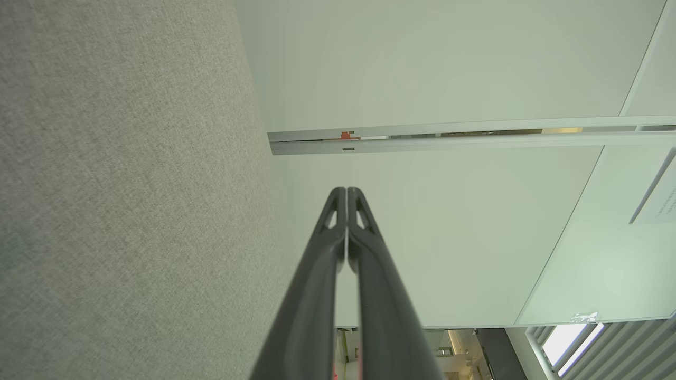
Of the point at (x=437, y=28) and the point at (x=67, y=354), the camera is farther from the point at (x=437, y=28).
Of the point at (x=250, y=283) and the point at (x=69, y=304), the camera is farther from the point at (x=250, y=283).
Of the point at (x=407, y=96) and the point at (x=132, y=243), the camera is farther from the point at (x=407, y=96).
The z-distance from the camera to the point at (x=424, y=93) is 65.3 cm.
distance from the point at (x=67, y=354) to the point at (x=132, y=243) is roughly 6.5 cm
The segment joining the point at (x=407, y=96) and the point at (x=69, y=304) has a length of 68.6 cm.
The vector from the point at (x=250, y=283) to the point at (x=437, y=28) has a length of 63.3 cm.
